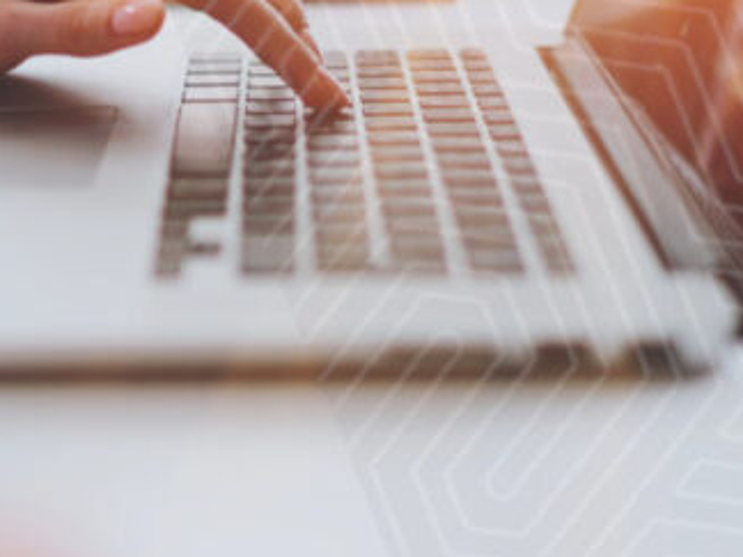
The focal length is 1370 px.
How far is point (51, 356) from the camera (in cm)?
31.8
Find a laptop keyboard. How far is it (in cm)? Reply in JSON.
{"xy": [354, 173], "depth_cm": 40.3}
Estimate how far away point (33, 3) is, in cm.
48.7
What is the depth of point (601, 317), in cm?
31.6
